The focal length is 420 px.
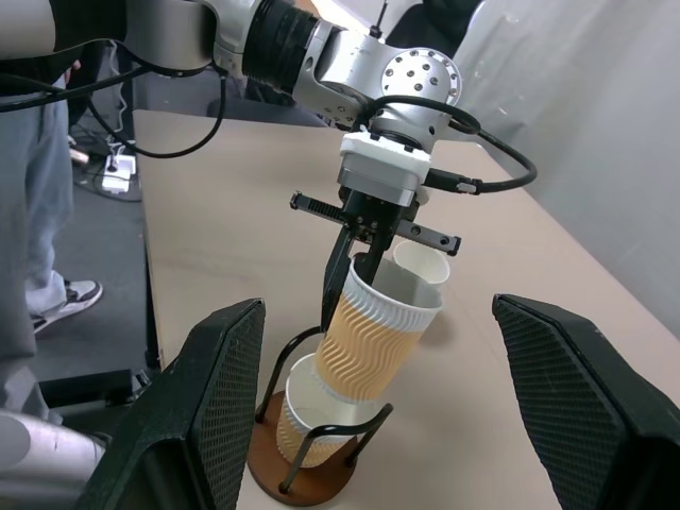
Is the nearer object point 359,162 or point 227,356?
point 227,356

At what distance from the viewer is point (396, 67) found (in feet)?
0.91

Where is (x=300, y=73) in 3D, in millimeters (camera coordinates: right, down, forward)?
(-23, -126, 288)

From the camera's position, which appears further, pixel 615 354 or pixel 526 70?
pixel 526 70

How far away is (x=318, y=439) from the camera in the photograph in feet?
0.92

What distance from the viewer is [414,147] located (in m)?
0.27

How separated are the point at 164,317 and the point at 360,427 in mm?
244

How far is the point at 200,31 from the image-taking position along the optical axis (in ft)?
0.94

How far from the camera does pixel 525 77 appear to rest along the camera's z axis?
963mm

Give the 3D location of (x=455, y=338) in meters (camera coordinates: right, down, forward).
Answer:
(0.152, 0.102, 0.527)

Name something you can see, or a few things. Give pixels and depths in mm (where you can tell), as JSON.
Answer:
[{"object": "paper cup", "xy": [377, 330], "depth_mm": 260}, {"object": "wire cup holder", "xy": [316, 489]}]

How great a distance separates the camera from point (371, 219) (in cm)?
28.4

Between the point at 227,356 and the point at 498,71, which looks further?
the point at 498,71

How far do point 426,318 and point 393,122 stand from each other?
12.7cm

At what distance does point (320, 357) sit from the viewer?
0.987 feet

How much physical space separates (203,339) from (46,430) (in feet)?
1.86

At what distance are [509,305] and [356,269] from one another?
0.18 metres

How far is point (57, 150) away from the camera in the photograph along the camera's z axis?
0.75 m
